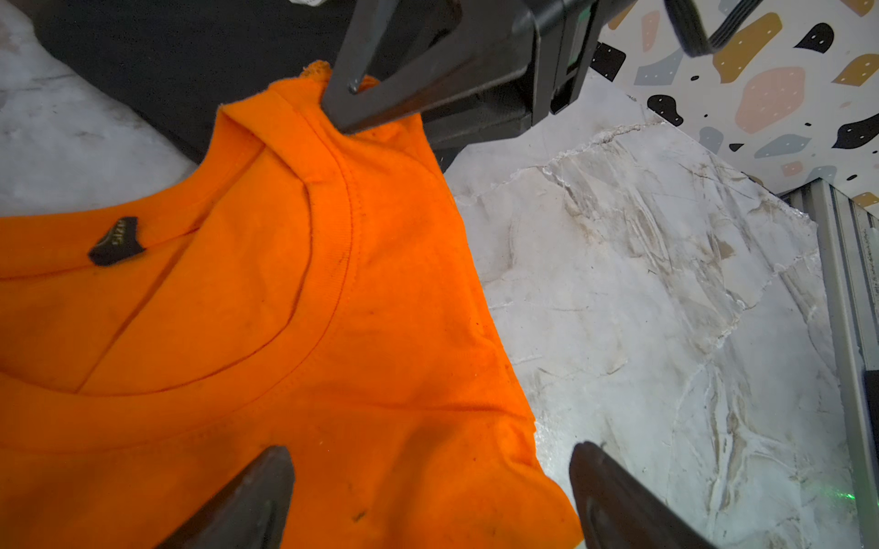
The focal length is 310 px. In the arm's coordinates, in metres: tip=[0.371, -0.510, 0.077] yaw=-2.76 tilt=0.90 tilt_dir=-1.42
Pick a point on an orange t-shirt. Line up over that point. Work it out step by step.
Orange t-shirt: at (294, 325)
Spot straight below the gripper: (412, 447)
Error right in the picture: about -0.050 m
Error up in the picture: about 0.044 m
Picture right, in the arm's axes = (cos(yaw), sin(yaw)) = (cos(-2.76), sin(-2.76)) = (-0.928, -0.372)
Picture up, in the arm's axes = (-sin(yaw), cos(yaw)) = (0.372, -0.928)
Move = error right * picture right + error up * picture up = -0.050 * (-0.928, -0.372) + 0.044 * (0.372, -0.928) = (0.063, -0.022) m
Goal = tip + move = (0.371, -0.510) + (0.063, -0.022) = (0.434, -0.532) m
Distance to move = sqrt(0.063^2 + (-0.022)^2) = 0.067 m
Already lined up (within 0.02 m)? 0.067 >= 0.02, so no
